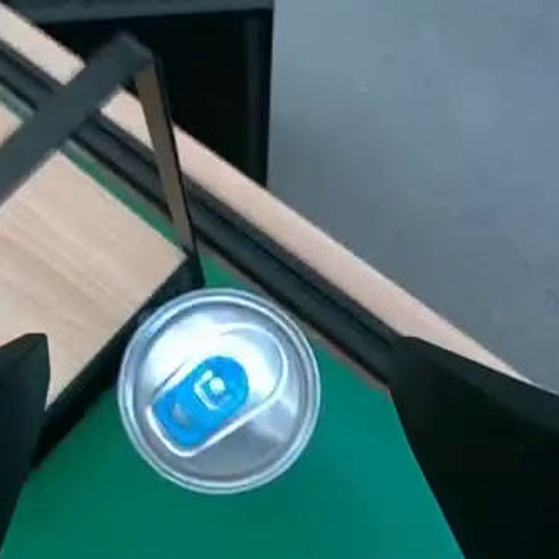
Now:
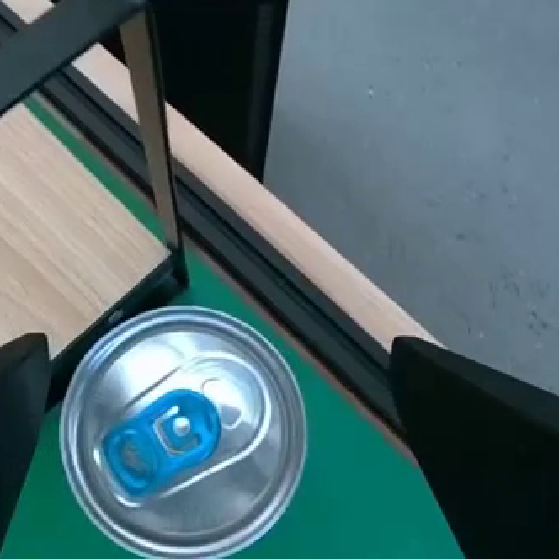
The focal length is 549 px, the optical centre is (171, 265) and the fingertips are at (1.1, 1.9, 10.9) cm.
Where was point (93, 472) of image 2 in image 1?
[148, 430]
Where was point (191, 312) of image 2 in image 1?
[217, 294]
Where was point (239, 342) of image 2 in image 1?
[259, 315]
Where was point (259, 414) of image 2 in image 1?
[279, 370]
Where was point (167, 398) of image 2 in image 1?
[204, 364]
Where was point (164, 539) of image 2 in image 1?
[210, 477]
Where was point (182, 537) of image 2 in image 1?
[225, 475]
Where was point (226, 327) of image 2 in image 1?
[247, 304]
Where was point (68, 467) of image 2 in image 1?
[128, 427]
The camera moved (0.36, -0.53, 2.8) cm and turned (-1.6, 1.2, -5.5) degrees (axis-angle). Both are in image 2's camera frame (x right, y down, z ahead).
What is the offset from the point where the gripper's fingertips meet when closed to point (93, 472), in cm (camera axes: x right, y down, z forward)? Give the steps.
Same point in image 1: (148, 430)
Lens distortion: small
With the camera's turn undone = (148, 430) rotated by (1.6, -1.2, 5.5) degrees = (122, 410)
Parallax in y = 410 - 472 = -62 px
Pixels from centre = 410 - 265 = 145 px
Depth = (focal length × move down - pixels from centre × move ahead) / parallax = (549 × (-0.53) - 145 × 2.8) / (-62) = (-290.97 - 406) / (-62) = -696.97 / (-62) = 11.2 cm
Right of the camera = (x - centre x) × depth / focal length = (93 - 171) × 11.2 / 549 = -1.6 cm
Down from the camera = (y - centre y) × depth / focal length = (472 - 265) × 11.2 / 549 = 4.2 cm
Offset = (right, down, depth) - fingertips = (-1.6, 4.2, 11.2) - (1.1, 1.9, 10.9) = (-2.7, 2.3, 0.3) cm
Between the fingers? no
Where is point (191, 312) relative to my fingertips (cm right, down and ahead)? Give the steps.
Same point in image 1: (217, 294)
Lens distortion: small
With the camera's turn undone = (217, 294) rotated by (1.6, -1.2, 5.5) degrees = (203, 282)
Parallax in y = 282 - 312 = -30 px
Pixels from centre = 282 - 265 = 17 px
Depth = (focal length × move down - pixels from centre × move ahead) / parallax = (549 × (-0.53) - 17 × 2.8) / (-30) = (-290.97 - 47.6) / (-30) = -338.57 / (-30) = 11.3 cm
Right of the camera = (x - centre x) × depth / focal length = (191 - 171) × 11.3 / 549 = 0.4 cm
Down from the camera = (y - centre y) × depth / focal length = (312 - 265) × 11.3 / 549 = 1.0 cm
Offset = (right, down, depth) - fingertips = (0.4, 1.0, 11.3) - (1.1, 1.9, 10.9) = (-0.7, -0.9, 0.4) cm
Between the fingers? maybe
